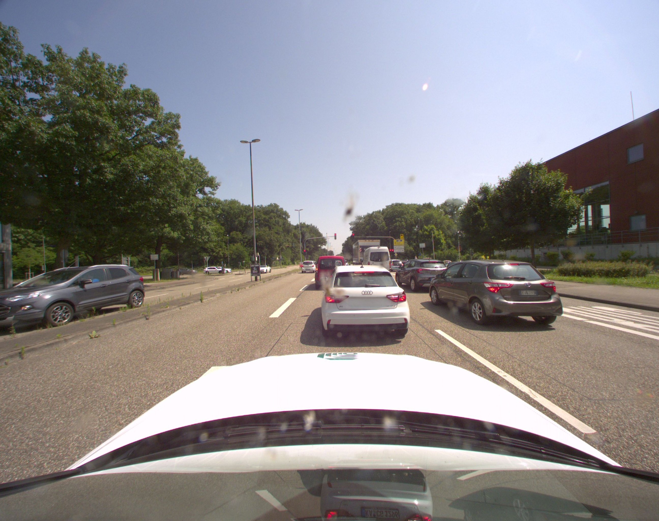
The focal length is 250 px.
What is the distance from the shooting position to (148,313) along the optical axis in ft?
21.7

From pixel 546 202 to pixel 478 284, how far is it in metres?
16.4

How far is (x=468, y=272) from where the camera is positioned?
6.86 m

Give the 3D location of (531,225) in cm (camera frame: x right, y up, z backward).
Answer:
(1376, 230, -1719)

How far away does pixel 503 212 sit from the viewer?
19.3 m

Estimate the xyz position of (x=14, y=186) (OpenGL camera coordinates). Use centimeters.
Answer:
(-1769, 396, -1363)

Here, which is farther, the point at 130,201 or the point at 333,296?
the point at 130,201

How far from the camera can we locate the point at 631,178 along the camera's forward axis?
21.2 metres

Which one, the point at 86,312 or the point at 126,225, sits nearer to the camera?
the point at 86,312

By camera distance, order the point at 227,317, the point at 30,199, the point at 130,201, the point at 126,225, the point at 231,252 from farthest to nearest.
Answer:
the point at 231,252, the point at 126,225, the point at 130,201, the point at 30,199, the point at 227,317

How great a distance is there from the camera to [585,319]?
19.8ft

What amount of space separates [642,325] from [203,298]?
1235cm

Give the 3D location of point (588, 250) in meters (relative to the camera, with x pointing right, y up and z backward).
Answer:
(24.12, 0.75, -23.42)

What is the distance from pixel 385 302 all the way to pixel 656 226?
2920cm

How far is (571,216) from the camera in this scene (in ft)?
56.0

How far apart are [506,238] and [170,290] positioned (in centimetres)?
2561

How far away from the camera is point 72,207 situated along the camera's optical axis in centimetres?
1551

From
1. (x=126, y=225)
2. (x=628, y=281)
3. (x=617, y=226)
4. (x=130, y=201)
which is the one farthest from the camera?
(x=617, y=226)

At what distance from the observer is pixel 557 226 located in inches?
657

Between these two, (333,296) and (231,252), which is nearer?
(333,296)

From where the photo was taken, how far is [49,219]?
15.3 metres

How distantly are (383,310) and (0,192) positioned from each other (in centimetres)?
2293

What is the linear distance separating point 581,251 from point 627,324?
1002 inches
